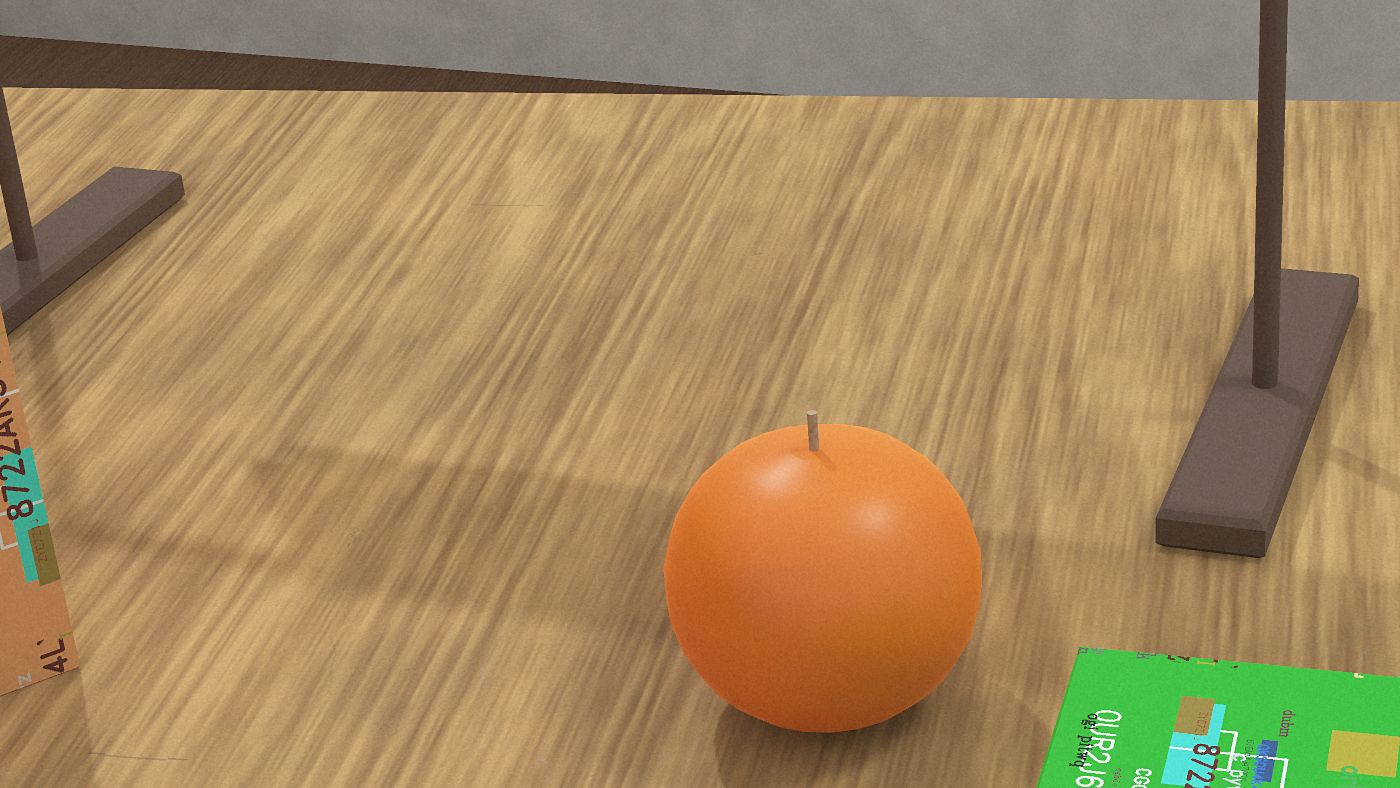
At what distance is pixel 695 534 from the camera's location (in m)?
0.65

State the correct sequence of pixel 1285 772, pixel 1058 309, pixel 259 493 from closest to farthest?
pixel 1285 772
pixel 259 493
pixel 1058 309

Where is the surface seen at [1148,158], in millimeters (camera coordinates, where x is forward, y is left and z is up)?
(977, -163, 85)

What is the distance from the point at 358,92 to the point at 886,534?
20.37 inches

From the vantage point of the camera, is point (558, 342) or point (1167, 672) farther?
point (558, 342)

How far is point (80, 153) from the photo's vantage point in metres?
1.06

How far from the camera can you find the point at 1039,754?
2.174 feet

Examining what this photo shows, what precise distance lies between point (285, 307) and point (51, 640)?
0.22 meters

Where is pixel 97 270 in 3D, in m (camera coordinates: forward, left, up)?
(0.962, 0.215, 0.044)

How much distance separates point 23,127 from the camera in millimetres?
1092

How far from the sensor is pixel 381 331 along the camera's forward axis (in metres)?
0.90

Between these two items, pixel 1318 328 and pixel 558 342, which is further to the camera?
pixel 558 342

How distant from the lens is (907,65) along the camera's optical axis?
10.819 feet

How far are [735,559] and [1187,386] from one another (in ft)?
0.76

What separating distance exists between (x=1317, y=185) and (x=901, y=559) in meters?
0.37

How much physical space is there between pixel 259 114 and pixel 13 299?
19.2 cm

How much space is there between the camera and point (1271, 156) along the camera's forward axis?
0.76m

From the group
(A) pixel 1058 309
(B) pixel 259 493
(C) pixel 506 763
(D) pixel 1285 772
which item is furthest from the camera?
(A) pixel 1058 309

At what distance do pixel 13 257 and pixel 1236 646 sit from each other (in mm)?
469

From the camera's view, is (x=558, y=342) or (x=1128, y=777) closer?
(x=1128, y=777)

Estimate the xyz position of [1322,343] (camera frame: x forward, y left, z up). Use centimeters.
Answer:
(81.5, -18.8, 1.5)

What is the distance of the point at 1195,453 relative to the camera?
2.503ft

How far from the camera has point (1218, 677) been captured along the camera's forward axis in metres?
0.59
